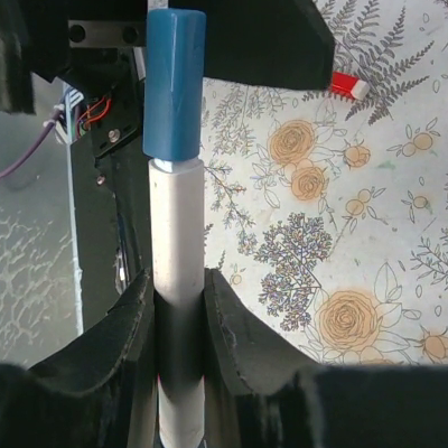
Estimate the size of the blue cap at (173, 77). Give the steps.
Physical span ~ 3.0 cm
Opposite edges: (171, 160), (176, 9)
Apparent span = sqrt((176 - 171)**2 + (160 - 9)**2) = 151 px
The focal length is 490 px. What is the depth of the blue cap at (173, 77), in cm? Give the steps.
Depth = focal length * physical span / apparent span = 490 * 3.0 / 151 = 9.7 cm
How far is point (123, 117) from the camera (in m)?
0.516
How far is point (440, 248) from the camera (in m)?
0.291
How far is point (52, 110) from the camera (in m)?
0.623
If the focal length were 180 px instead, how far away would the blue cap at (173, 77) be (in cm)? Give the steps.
Depth = focal length * physical span / apparent span = 180 * 3.0 / 151 = 3.6 cm
